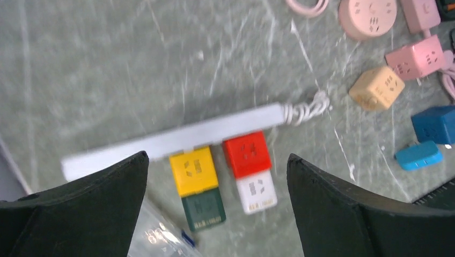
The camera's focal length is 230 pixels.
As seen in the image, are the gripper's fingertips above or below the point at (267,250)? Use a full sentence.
The gripper's fingertips appear above the point at (267,250) in the image.

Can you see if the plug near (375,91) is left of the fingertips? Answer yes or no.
No.

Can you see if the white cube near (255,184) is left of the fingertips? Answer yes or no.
No.

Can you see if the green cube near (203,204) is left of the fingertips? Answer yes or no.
Yes.

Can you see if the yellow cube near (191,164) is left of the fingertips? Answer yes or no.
Yes.

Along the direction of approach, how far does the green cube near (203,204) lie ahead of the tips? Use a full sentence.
The approach depth from the fingertips to the green cube near (203,204) is about 4.8 centimetres.

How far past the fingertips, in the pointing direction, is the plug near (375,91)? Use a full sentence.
In the gripper's forward direction, the gap from the tips to the plug near (375,91) measures 21.8 centimetres.

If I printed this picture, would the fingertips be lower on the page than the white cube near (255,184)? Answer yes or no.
No.

